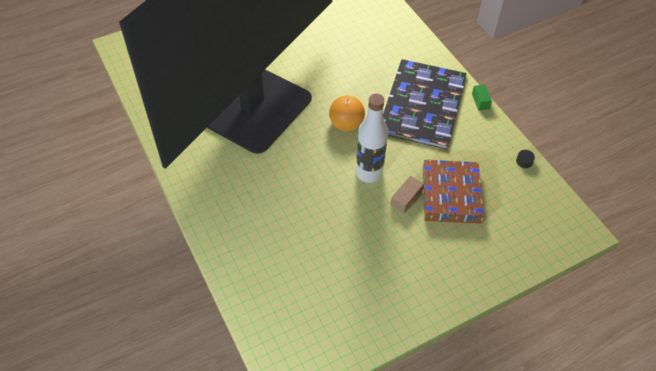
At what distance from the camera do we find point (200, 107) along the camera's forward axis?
54.36 inches

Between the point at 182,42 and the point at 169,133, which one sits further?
the point at 169,133

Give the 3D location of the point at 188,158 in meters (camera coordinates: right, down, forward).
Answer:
(-0.307, -0.059, 1.531)

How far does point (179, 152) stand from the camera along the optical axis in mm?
1393

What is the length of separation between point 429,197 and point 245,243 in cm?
39.0

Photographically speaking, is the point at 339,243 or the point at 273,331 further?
the point at 339,243

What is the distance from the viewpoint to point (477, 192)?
1.450 meters

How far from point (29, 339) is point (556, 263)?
1630 mm

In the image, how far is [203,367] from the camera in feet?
6.989

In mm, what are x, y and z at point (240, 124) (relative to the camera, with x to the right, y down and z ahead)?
(-199, -138, 1577)

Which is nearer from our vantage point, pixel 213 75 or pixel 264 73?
pixel 213 75

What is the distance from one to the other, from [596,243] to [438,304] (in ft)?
1.191

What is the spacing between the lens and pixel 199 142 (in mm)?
1559

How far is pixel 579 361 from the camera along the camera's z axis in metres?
2.156

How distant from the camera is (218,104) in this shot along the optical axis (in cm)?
143.5

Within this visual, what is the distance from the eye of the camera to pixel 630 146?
2.658m

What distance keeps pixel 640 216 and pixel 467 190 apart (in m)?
1.309
